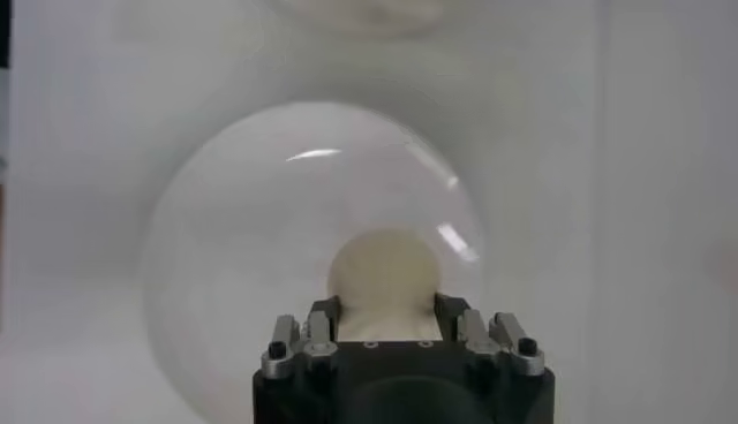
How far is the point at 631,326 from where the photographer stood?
0.452 meters

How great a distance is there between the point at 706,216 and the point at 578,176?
0.592 feet

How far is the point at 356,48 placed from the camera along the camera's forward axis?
376mm

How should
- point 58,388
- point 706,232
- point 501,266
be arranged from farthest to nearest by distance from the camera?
point 706,232 > point 501,266 > point 58,388

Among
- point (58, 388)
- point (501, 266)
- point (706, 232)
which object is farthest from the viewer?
point (706, 232)

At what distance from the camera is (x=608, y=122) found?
45.7 cm

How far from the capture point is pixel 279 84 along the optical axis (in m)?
0.355

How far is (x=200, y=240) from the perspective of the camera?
0.328 metres

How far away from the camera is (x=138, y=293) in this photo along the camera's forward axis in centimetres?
31.8

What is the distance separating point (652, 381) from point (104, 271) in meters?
0.589

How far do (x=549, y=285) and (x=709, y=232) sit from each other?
0.227 meters

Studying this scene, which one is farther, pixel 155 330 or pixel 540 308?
pixel 540 308

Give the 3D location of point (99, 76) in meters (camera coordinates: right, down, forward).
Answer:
(-0.228, -0.116, 0.315)

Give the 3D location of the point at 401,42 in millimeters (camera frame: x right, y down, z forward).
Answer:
(29, -178, 390)

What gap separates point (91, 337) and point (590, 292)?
0.515 m

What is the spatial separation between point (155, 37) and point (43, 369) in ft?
0.942

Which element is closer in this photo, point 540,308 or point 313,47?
point 313,47

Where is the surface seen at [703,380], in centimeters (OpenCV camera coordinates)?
(40.5, 20.1, 46.5)

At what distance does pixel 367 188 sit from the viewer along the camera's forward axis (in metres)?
0.370

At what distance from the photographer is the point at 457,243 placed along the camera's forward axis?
38.7 cm

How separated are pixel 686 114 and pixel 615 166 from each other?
0.118 metres

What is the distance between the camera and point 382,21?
380 millimetres

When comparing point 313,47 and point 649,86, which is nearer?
point 313,47
